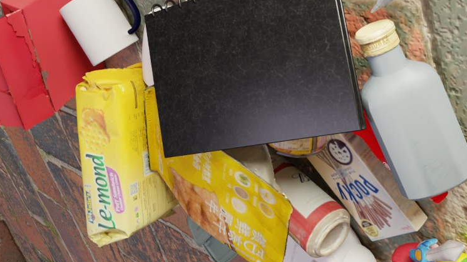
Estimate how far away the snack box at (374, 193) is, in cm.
64.7
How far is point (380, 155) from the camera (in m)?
0.56
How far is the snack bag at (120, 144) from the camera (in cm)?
79.4
